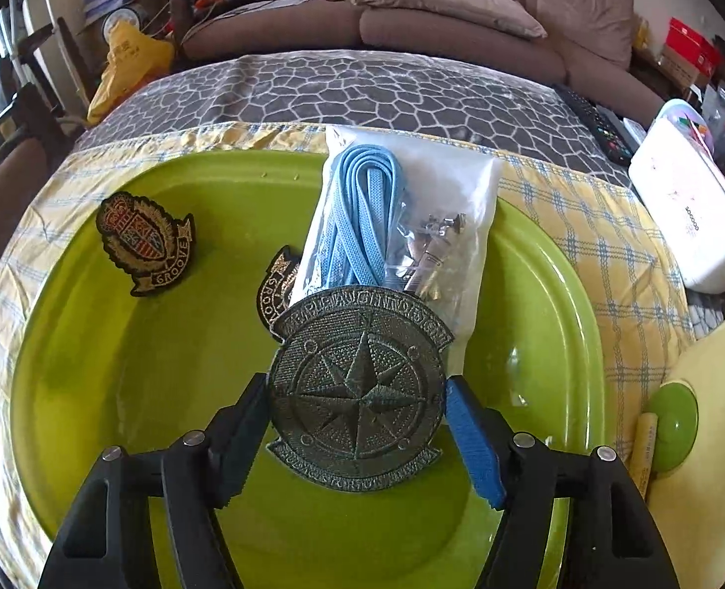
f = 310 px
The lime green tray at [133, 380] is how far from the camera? 13.1 cm
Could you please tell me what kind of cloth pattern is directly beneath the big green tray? Yellow and white plaid with blue lines
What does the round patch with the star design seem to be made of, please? It seems to be made of embroidered fabric.
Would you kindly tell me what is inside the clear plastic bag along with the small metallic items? A bundled light blue cord
